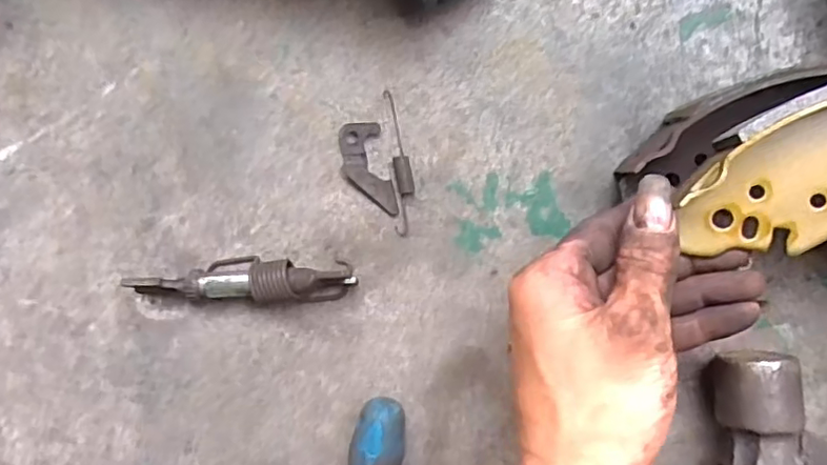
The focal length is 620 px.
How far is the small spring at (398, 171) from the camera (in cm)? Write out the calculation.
Endpoints: (389, 90), (403, 237)
True size ~ 7.9 cm
Size in pixels = sqrt((403 - 389)**2 + (237 - 90)**2) = 148 px
Depth = focal length * true size / size in pixels = 620 * 7.9 / 148 = 33.1 cm
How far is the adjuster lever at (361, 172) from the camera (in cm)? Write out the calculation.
Endpoints: (370, 122), (392, 217)
True size ~ 5.2 cm
Size in pixels = sqrt((392 - 370)**2 + (217 - 122)**2) = 98 px
Depth = focal length * true size / size in pixels = 620 * 5.2 / 98 = 32.9 cm
